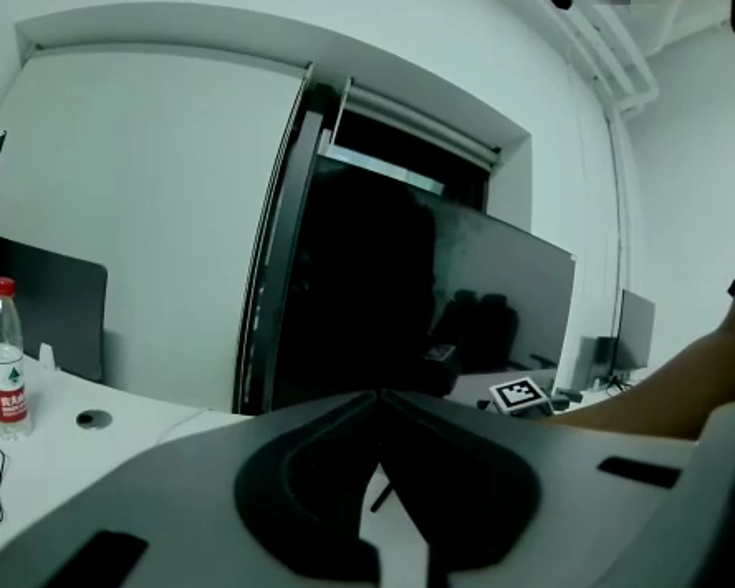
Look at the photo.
**Question:** Please tell me the depth of the spot at (499, 161) as seen from the camera. (in cm) Tell me briefly.
**Answer:** 93.6 cm, roughly.

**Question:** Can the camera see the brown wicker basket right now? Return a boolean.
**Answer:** false

**Question:** Give a pixel on a monitor, and its distance along the optical axis in cm. If something is missing from the image, reply "none".
**Answer:** (413, 305), 35.7 cm

**Question:** Which one is more distant from the lens: the spot at (168, 194) or the spot at (426, 90)? Tell me briefly.
**Answer:** Farther: the spot at (426, 90)

